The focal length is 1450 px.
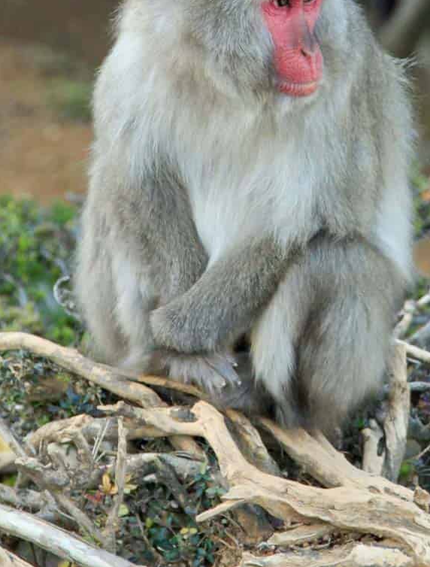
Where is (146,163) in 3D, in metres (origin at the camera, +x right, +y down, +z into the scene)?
(-0.19, -0.34, 4.15)

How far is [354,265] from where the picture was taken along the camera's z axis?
13.2 ft

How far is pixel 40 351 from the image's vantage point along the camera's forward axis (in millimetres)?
4127

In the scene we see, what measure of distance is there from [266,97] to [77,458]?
112cm

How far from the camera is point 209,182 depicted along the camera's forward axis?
4.16m

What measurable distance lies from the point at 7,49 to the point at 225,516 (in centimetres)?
995

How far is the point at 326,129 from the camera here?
13.2ft

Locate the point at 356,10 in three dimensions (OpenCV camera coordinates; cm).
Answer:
(41, -80, 420)

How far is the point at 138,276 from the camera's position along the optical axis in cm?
425

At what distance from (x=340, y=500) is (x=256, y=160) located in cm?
97

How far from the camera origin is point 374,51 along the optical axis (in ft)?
14.1

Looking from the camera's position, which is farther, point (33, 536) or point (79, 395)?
point (79, 395)

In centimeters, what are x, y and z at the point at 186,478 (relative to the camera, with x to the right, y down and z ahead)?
(-8, 52, 400)

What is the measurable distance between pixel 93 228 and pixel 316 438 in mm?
922

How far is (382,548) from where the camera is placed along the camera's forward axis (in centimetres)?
368

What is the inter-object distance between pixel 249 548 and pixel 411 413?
2.83 feet

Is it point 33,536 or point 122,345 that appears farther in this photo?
point 122,345

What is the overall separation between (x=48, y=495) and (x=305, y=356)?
792 mm

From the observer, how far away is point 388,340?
4.10 m

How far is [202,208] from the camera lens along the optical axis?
166 inches
